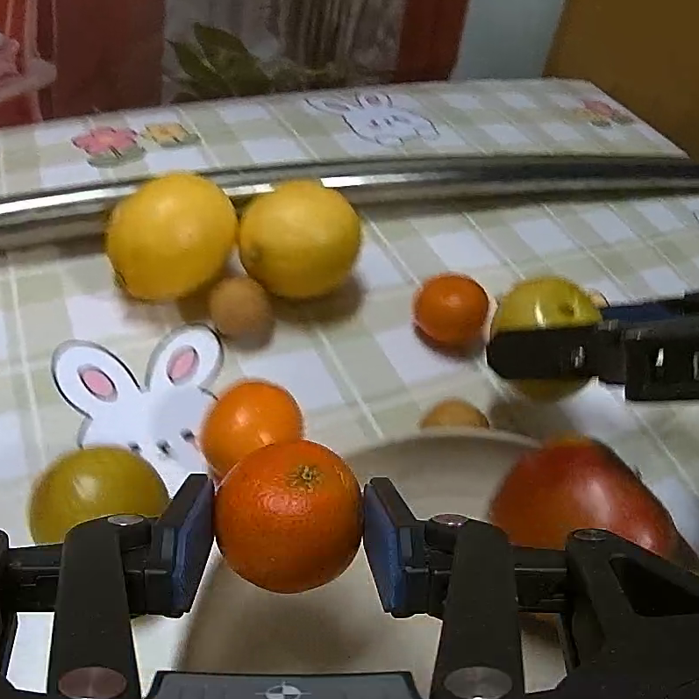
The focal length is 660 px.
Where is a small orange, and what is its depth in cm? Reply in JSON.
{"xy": [289, 503], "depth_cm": 14.0}
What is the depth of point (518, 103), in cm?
54.2
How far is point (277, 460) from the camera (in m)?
0.148
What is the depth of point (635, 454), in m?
0.272
